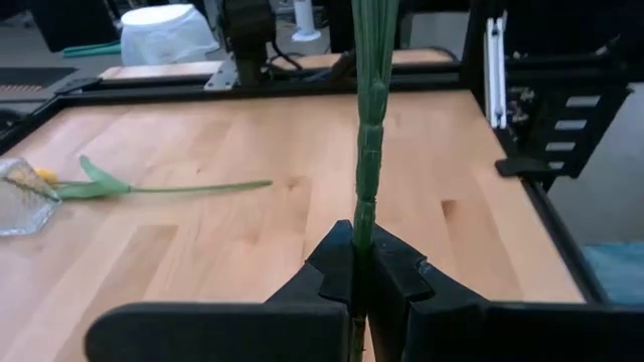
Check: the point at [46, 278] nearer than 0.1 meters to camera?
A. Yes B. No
B
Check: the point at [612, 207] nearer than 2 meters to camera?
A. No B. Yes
B
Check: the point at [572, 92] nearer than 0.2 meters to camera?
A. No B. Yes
A
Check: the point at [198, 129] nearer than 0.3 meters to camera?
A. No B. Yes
A
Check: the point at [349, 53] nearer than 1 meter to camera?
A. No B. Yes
B
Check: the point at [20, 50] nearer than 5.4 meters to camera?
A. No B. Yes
B
